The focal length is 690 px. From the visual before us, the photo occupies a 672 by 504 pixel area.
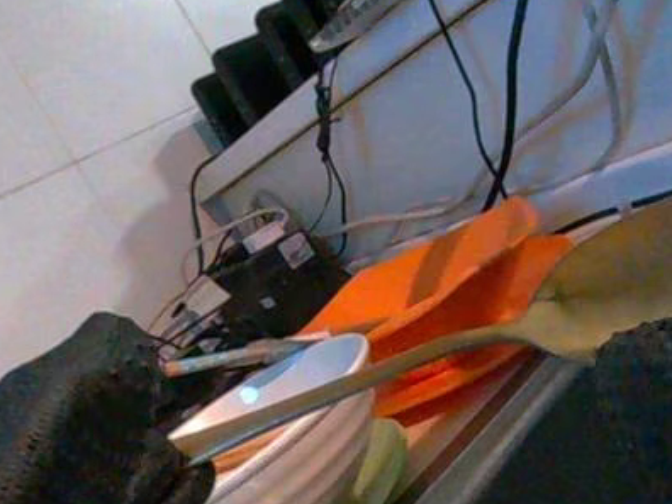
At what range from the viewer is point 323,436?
0.274m

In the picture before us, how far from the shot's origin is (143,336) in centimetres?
9.0

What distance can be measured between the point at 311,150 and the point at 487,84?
265 mm

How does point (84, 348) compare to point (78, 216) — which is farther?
point (78, 216)

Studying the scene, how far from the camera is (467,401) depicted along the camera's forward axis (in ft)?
1.265

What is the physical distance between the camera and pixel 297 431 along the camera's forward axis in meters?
0.267

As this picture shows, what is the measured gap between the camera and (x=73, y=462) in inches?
2.79

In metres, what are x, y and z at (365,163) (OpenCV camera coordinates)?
(0.032, -0.092, 0.724)

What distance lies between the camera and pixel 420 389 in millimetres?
423

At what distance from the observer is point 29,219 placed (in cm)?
87.9

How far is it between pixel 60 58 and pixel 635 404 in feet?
3.231

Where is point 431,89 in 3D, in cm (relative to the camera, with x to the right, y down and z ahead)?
(8.5, -14.3, 60.7)

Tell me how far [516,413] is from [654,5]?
293 millimetres

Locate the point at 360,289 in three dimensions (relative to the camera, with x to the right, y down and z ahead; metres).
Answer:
(0.021, 0.031, 0.553)

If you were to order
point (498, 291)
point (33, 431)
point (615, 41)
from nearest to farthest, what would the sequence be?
point (33, 431)
point (498, 291)
point (615, 41)

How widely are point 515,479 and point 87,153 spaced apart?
0.786m

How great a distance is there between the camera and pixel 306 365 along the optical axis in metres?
0.385

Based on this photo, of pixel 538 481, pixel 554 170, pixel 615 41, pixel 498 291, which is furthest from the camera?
pixel 554 170

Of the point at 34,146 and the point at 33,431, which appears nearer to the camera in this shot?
the point at 33,431

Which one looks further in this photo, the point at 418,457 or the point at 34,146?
the point at 34,146

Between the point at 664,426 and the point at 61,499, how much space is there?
69mm

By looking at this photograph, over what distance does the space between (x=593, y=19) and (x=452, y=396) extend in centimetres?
27.9

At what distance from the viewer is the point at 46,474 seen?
0.066m
